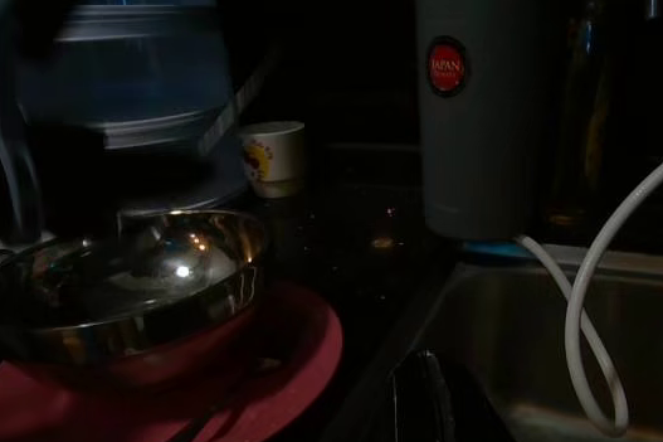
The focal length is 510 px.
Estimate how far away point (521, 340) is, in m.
0.526
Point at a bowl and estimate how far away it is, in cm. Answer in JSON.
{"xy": [174, 312], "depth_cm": 25.7}
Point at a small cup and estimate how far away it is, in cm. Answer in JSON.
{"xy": [274, 146], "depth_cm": 60.7}
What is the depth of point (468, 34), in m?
0.401
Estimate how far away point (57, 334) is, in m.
0.243
